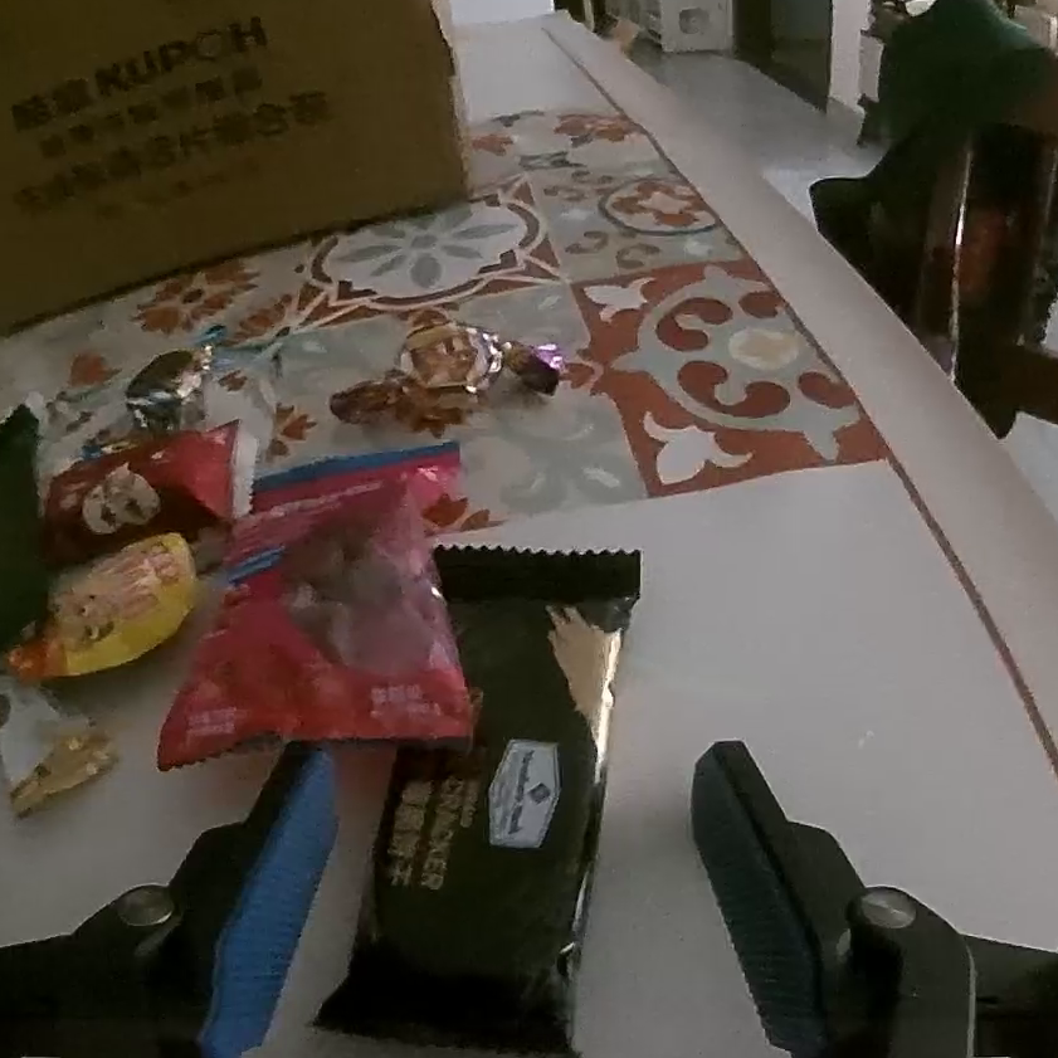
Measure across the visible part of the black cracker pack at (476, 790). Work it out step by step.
True span ≈ 3.4 cm
Endpoints: (392, 779), (600, 807)
Apparent span = √((600 - 392)² + (807 - 779)²) = 210 px
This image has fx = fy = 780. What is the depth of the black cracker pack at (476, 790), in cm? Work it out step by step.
Distance from the camera = focal length · true span / apparent span = 780 · 3.4 / 210 = 12.6 cm
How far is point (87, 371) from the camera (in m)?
0.245
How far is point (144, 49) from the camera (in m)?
0.206
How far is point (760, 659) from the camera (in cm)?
14.1
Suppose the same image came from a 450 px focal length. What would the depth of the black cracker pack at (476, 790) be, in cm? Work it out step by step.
Distance from the camera = focal length · true span / apparent span = 450 · 3.4 / 210 = 7.3 cm
